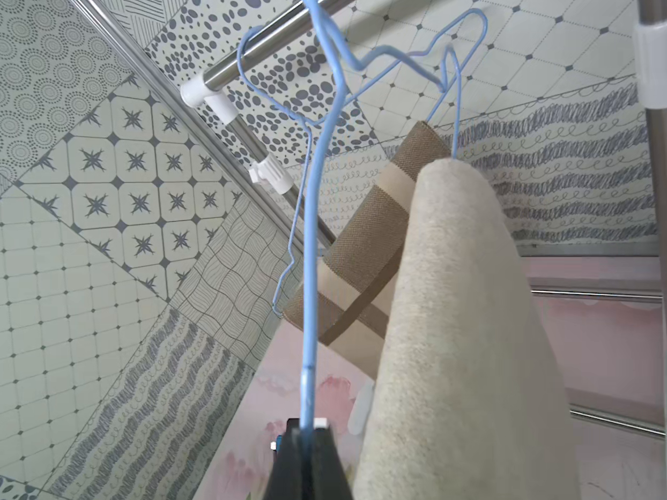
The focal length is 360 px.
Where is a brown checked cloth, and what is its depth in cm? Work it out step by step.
Position in the image: (358, 266)
Endpoints: (337, 352), (409, 132)
Apparent size = sqrt((409 - 337)^2 + (352 - 132)^2) = 231 px
Real size ≈ 28.6 cm
Distance from the camera = focal length * real size / apparent size = 360 * 28.6 / 231 = 44.6 cm
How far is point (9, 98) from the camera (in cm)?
60.2
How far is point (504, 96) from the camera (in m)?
0.472
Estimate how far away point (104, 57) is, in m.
0.707
